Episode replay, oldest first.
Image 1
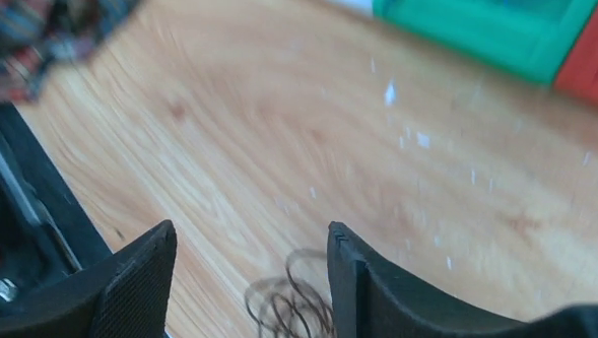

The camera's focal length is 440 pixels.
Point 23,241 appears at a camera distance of 35.4 centimetres.
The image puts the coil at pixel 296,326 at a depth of 26.7 centimetres.
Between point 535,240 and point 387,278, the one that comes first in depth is point 387,278.
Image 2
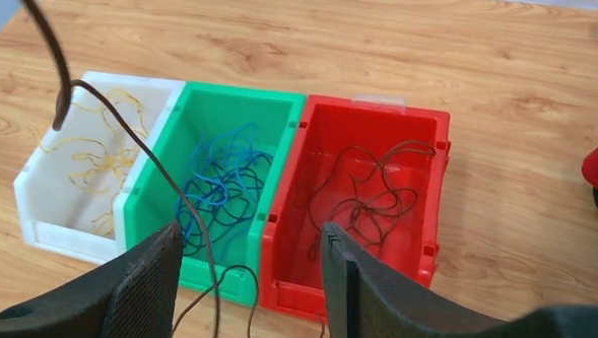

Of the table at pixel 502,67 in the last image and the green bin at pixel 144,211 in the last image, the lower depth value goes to the green bin.
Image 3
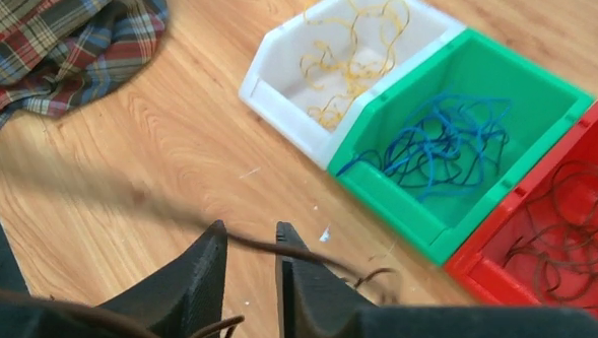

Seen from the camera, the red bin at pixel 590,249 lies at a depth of 36.7 centimetres.
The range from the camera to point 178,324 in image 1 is 29.2 centimetres.
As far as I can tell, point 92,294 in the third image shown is 34.3 centimetres from the camera.
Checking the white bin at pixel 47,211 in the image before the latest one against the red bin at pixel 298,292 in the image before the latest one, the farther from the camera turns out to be the white bin.
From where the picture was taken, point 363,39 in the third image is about 48.2 centimetres away.
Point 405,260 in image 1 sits 26.2 centimetres from the camera.
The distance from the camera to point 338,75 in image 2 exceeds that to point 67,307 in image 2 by 43.0 centimetres.
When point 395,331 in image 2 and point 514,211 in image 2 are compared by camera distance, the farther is point 514,211 in image 2.
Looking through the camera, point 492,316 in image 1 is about 7.5 centimetres away.
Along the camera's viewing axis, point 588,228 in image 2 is 37.6 centimetres out.
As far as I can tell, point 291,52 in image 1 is 34.8 centimetres from the camera.
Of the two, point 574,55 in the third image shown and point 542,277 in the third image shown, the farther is point 574,55 in the third image shown.
